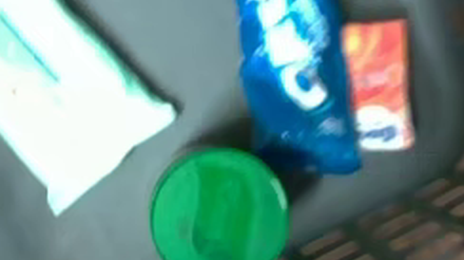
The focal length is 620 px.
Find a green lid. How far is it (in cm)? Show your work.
Location: (221, 221)
Endpoints: (151, 218), (288, 218)
Size in pixels = 288 - 151 = 137 px
Physical size: about 6.3 cm
Distance from the camera = focal length * physical size / size in pixels = 620 * 6.3 / 137 = 28.5 cm
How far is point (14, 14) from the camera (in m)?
0.344
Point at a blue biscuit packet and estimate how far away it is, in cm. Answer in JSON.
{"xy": [291, 71], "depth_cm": 33.9}
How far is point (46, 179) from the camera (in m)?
0.355
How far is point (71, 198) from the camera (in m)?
0.362
